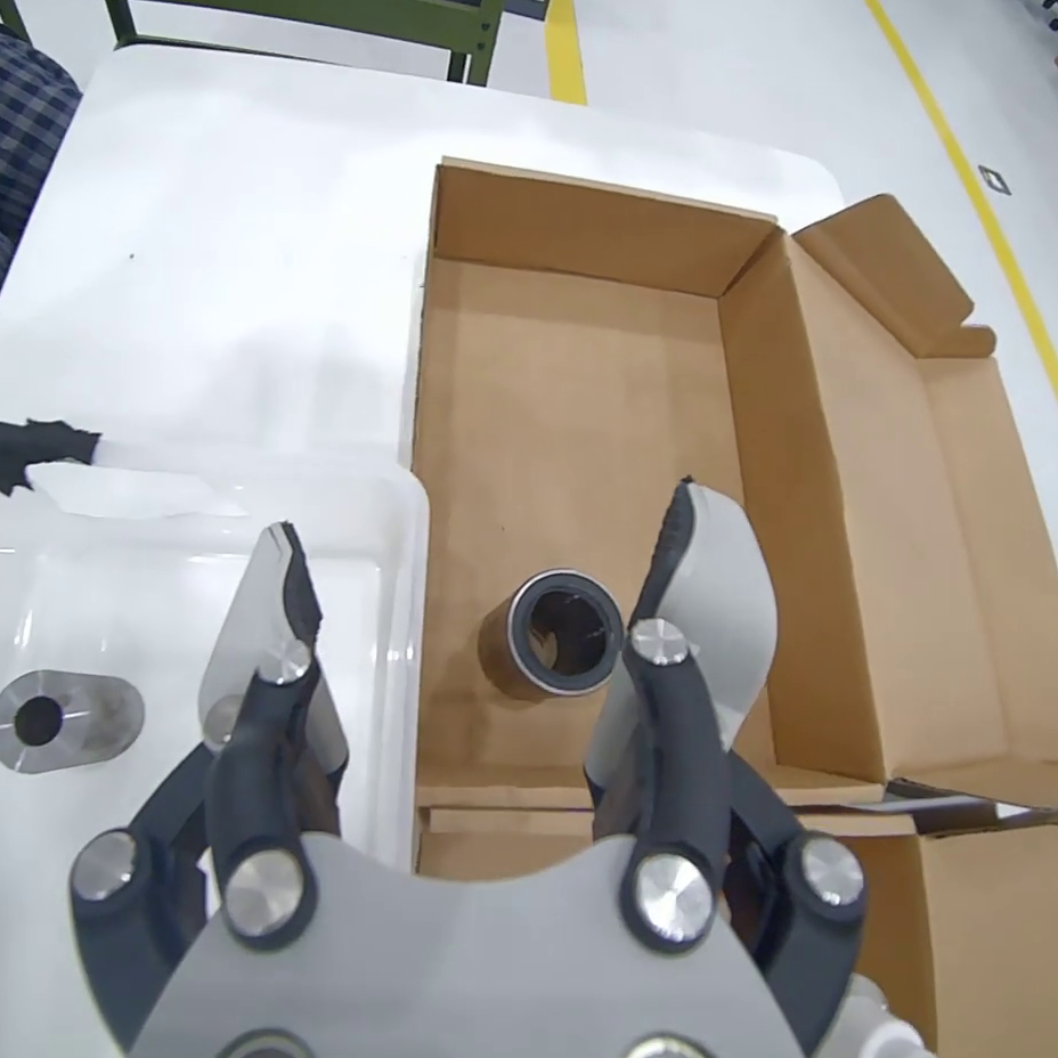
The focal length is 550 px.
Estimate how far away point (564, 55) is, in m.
1.408
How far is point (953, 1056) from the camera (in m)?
0.200
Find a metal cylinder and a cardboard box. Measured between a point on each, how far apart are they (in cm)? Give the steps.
Metal cylinder: at (554, 635), depth ~ 26.7 cm
Cardboard box: at (610, 342), depth ~ 35.5 cm
Offset in the image plane ~ 17.9 cm
Depth offset = 35.5 - 26.7 = 8.8 cm
Straight-line distance = sqrt(offset in the image plane**2 + depth offset**2) = sqrt(17.9**2 + 8.8**2) = 19.9 cm
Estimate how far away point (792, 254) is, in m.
0.322
